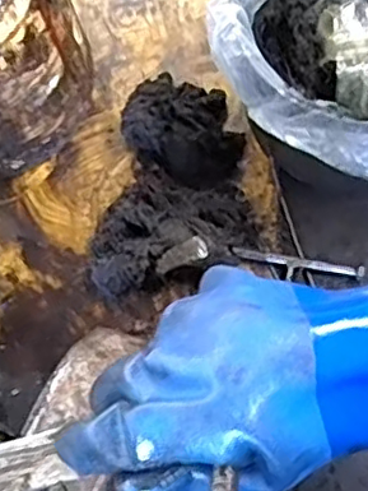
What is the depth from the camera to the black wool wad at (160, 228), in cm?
86.6
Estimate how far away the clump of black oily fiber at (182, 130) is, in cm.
90.8
